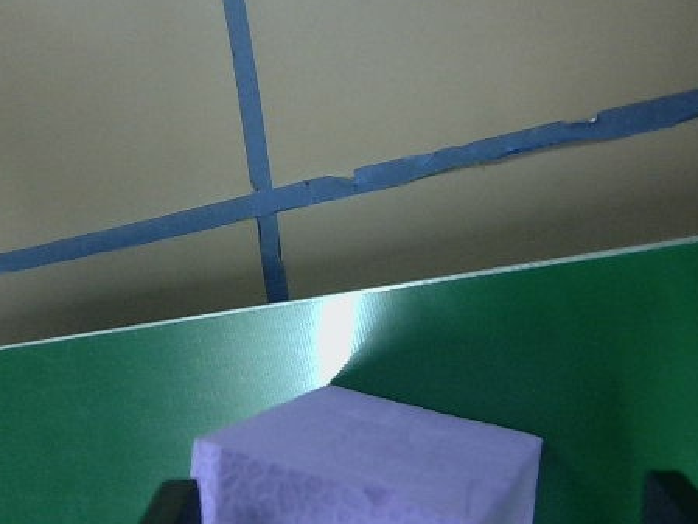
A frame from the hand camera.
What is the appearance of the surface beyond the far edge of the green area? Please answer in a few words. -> Plain beige or tan surface
Find the distance between the spot at column 649, row 275 and the camera. In centimetres, please. -> 16.6
Say the depth of the block @ column 369, row 501. In centimetres, please. -> 14.4
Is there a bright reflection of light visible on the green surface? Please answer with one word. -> Yes
What's the length of the vector from the block @ column 369, row 501 to the spot at column 571, row 493? In centimetres, please. -> 6.2
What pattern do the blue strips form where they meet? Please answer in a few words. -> A cross shape
